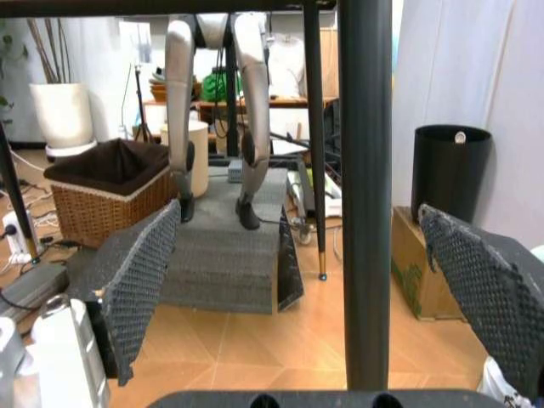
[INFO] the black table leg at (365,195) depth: 25.4 centimeters
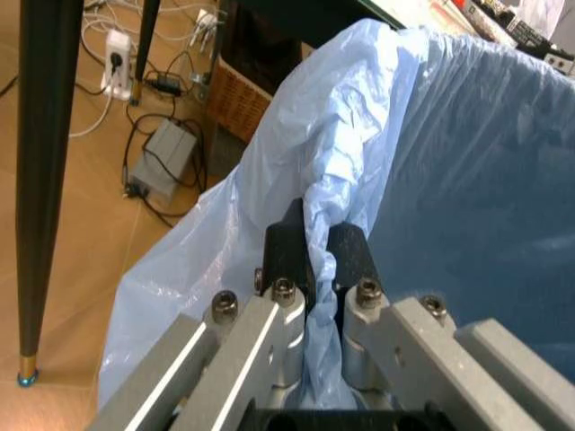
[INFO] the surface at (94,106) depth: 96.3 centimeters
